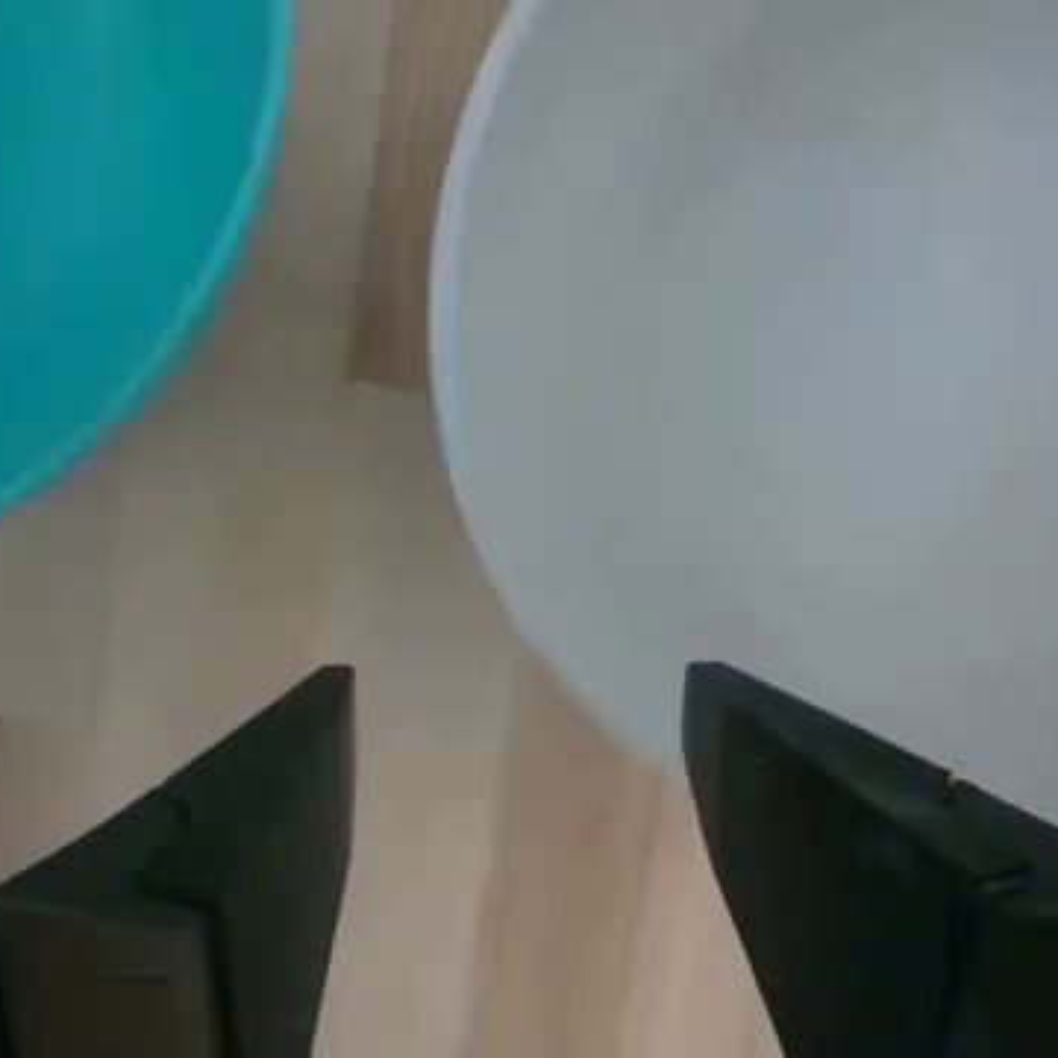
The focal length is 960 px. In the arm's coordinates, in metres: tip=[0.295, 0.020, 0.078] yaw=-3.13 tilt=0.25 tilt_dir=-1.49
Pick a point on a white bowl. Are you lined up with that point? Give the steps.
White bowl: pixel (900, 265)
Where the gripper would land: (488, 570)
Gap right in the image ≈ 0.084 m
Gap up in the image ≈ 0.063 m
Image right, in the arm's axes = (cos(yaw), sin(yaw)) = (cos(-3.13), sin(-3.13)) = (-1.000, -0.012)
Image up, in the arm's axes = (-sin(yaw), cos(yaw)) = (0.012, -1.000)
Move = gap right × image right + gap up × image up = 0.084 × (-1.000, -0.012) + 0.063 × (0.012, -1.000) = (-0.083, -0.064) m
New position = tip + move = (0.295, 0.020) + (-0.083, -0.064) = (0.212, -0.044) m
Distance to move = √((-0.083)² + (-0.064)²) = 0.105 m
Lined up (within 0.02 m)? 0.105 ≥ 0.02, so no
